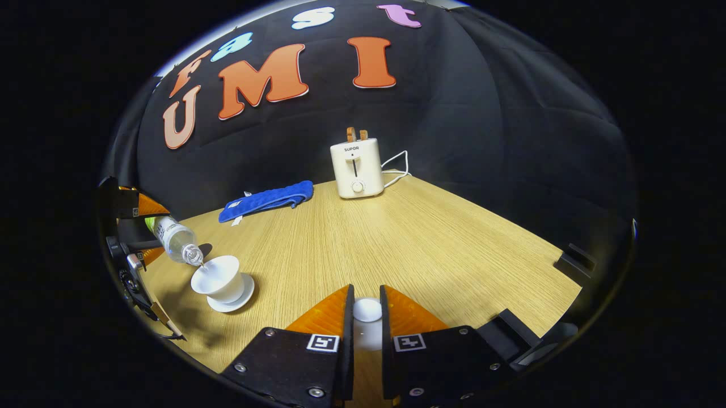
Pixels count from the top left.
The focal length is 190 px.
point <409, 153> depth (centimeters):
80.4
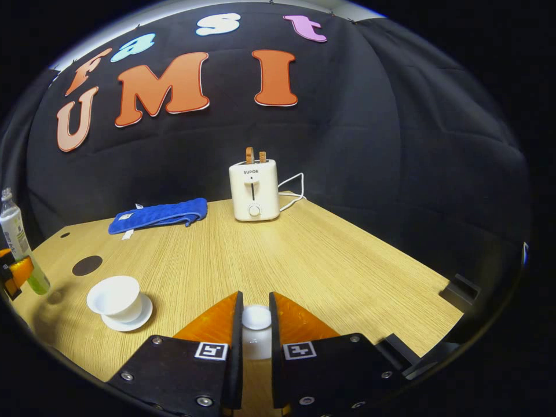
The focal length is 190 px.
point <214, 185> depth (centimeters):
70.7
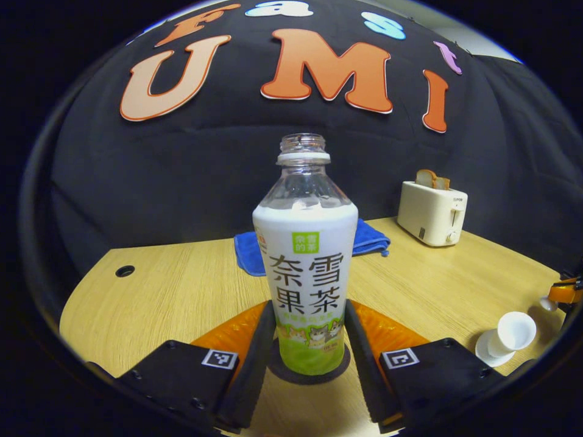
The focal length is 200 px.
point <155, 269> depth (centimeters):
35.2
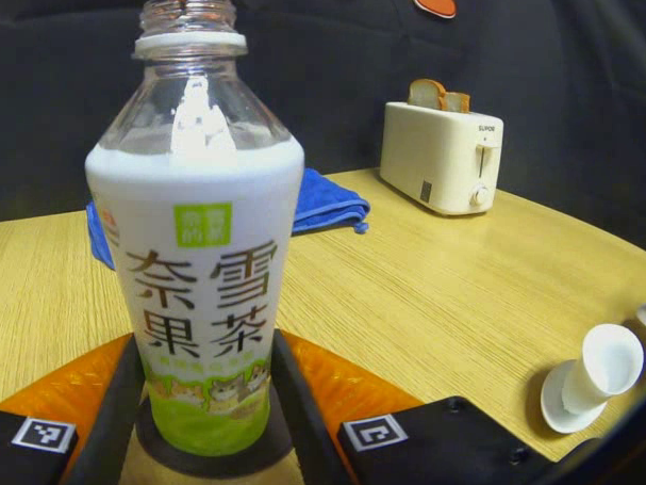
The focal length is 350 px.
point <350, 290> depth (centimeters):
34.2
